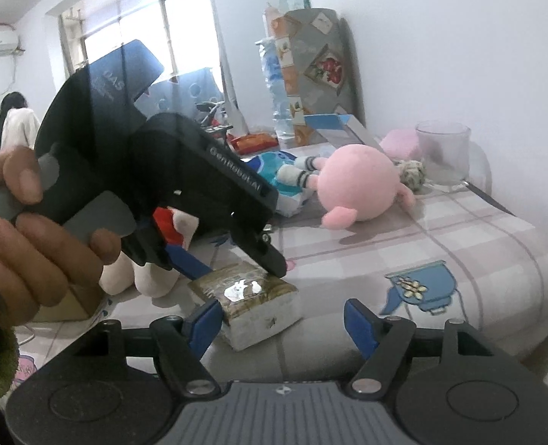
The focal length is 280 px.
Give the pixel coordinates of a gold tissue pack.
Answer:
(244, 300)

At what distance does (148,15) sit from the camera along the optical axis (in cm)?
287.5

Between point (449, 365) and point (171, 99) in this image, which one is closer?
point (449, 365)

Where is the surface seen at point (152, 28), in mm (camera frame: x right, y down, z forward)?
(-1669, -2674, 2984)

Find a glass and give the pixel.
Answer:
[442,151]

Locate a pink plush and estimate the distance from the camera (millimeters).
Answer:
(356, 189), 258 millimeters

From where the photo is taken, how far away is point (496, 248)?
18.6 cm

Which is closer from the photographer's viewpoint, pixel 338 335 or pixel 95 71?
pixel 95 71

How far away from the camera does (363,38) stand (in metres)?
0.601

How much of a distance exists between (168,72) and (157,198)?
13.312 feet

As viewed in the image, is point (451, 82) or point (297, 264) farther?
point (451, 82)

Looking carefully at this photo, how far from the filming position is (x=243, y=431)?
4.2cm

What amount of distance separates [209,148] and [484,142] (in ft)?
1.108

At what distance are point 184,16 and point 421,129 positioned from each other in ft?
12.988

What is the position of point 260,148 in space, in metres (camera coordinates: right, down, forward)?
(-0.114, -0.627, 2.358)

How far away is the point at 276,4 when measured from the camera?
6.353ft

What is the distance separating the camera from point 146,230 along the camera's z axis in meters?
0.196

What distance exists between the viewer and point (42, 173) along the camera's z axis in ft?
0.335

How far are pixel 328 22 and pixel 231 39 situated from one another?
1.948 meters

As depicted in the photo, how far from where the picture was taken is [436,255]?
0.678 ft
